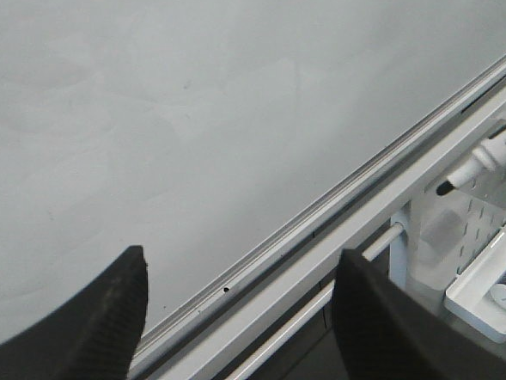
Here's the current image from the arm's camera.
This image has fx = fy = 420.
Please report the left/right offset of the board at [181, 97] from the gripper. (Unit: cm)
Left: 2.4 cm

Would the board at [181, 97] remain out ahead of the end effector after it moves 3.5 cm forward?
Yes

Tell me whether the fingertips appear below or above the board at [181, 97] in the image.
Below

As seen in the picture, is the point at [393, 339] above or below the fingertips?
Below

